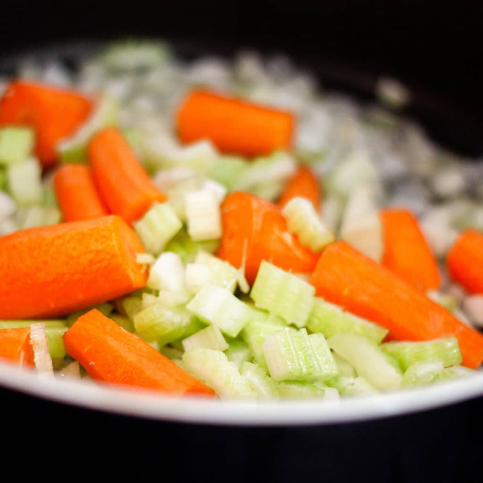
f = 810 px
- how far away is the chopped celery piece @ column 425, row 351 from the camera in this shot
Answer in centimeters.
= 23.2
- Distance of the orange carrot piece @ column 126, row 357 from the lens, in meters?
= 0.217
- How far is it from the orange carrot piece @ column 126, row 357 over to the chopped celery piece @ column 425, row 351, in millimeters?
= 85
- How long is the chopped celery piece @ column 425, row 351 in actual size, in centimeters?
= 2.2
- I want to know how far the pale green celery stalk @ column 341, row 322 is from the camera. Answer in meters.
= 0.237
